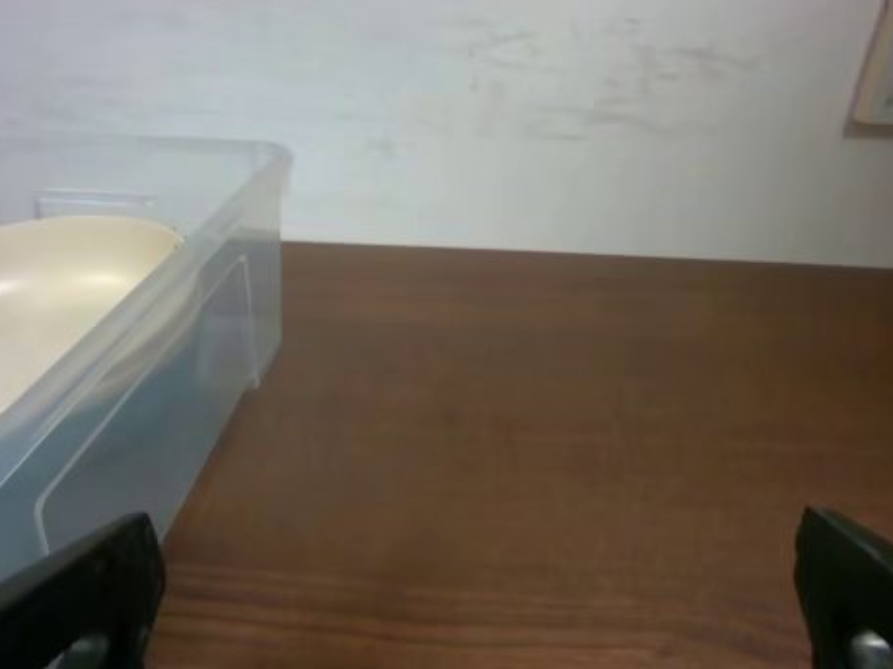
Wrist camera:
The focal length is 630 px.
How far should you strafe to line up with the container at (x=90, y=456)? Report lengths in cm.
left: 13.1 centimeters

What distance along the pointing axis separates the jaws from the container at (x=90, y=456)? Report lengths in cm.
10.6 centimeters

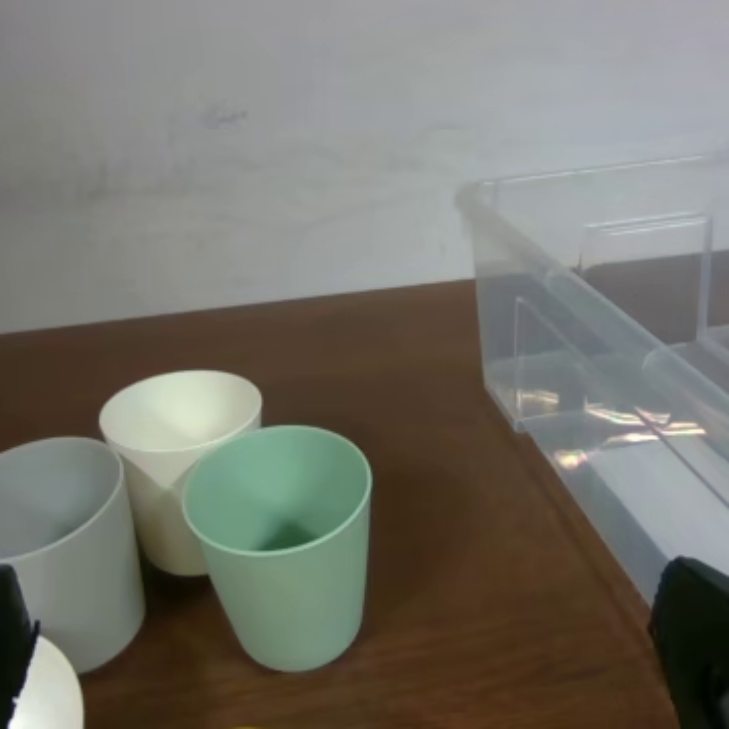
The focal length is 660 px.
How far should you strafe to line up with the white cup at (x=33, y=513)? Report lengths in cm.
left: 14.6 centimeters

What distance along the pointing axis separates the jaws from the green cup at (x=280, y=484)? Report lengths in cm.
17.9 centimeters

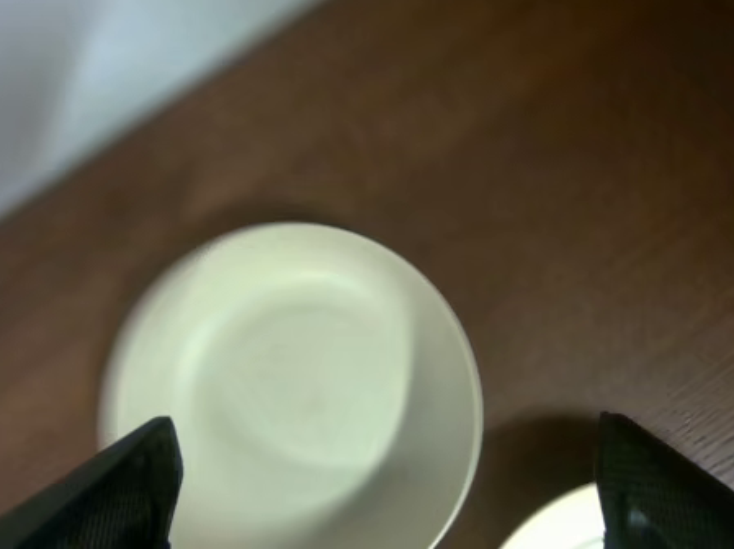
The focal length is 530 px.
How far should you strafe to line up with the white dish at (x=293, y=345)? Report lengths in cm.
left: 5.1 centimeters

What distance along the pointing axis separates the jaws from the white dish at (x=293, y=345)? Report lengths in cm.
20.0 centimeters

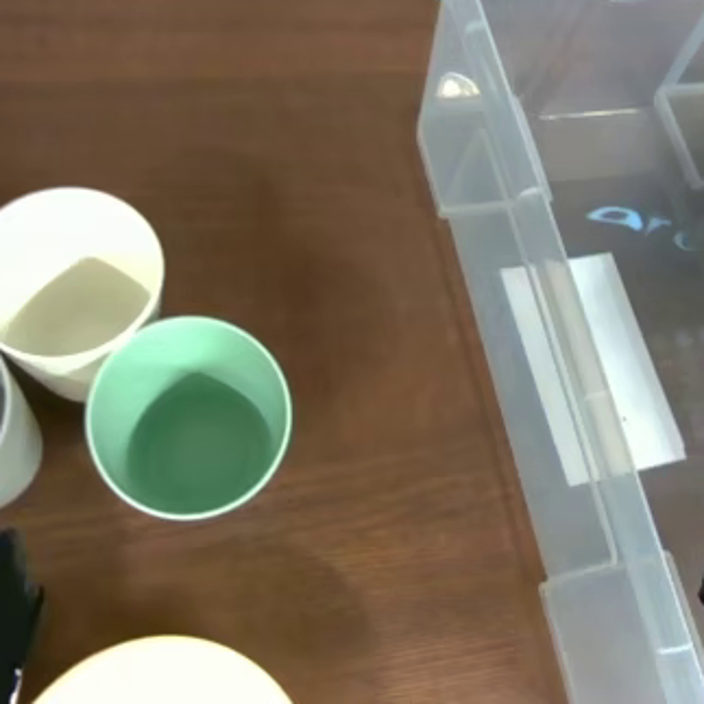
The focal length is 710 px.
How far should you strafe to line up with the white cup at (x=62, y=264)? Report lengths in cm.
left: 14.6 centimeters

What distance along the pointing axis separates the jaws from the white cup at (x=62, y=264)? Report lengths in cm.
23.5 centimeters

